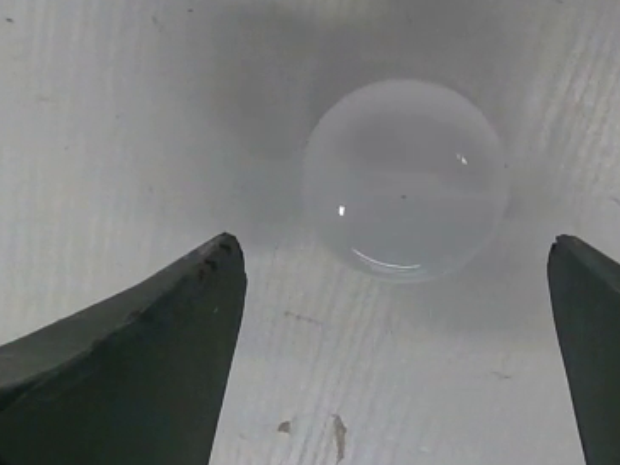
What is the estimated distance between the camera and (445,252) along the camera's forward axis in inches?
6.87

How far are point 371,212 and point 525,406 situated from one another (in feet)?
0.243

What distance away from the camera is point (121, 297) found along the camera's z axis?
0.111 metres

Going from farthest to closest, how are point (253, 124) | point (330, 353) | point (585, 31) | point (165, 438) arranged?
point (330, 353)
point (253, 124)
point (585, 31)
point (165, 438)

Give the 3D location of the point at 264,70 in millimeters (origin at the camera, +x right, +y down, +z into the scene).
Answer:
(-11, -40, 163)

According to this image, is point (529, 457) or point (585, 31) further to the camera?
point (529, 457)

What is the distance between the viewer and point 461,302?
0.179 metres

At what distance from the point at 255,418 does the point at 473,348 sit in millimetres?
67

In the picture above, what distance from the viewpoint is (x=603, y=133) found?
0.514 ft

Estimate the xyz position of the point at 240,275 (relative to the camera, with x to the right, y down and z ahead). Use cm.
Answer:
(-1.5, 0.9, 15.4)

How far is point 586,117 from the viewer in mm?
156

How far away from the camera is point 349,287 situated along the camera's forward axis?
18.2 cm

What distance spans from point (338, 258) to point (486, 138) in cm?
5.1

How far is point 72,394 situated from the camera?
0.260ft

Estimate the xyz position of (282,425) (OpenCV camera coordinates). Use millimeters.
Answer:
(-7, 56, 201)

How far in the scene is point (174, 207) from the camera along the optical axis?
0.180 metres

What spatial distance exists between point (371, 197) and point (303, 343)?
4.7 cm

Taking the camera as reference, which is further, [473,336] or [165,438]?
[473,336]

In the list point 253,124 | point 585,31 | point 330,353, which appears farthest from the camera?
point 330,353

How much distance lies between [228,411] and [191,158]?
76 millimetres

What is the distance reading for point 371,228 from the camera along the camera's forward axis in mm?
175

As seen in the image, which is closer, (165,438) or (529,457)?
(165,438)
